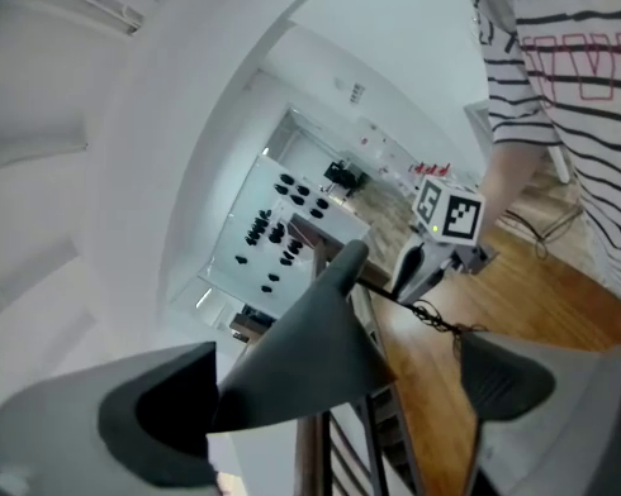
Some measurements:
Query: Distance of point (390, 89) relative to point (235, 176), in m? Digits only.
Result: 3.03
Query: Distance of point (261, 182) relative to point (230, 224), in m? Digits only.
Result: 1.11
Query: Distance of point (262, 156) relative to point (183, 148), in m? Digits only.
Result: 2.17
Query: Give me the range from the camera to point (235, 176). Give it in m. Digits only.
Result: 3.39
